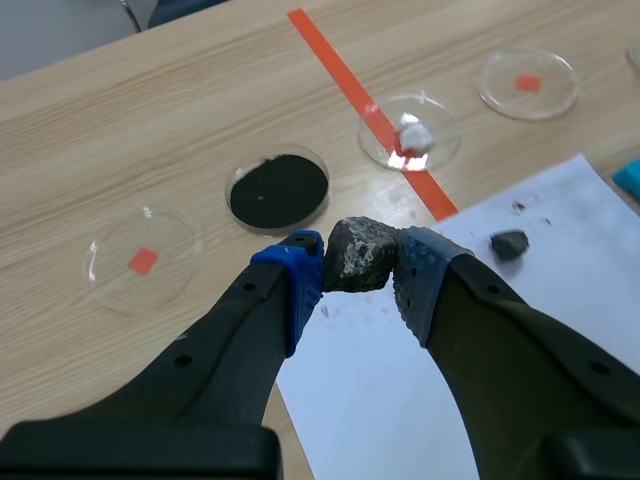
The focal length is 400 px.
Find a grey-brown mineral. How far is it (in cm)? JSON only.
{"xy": [360, 253], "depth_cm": 12.9}
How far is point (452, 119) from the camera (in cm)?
36.1
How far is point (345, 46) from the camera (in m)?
0.421
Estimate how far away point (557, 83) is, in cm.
37.3
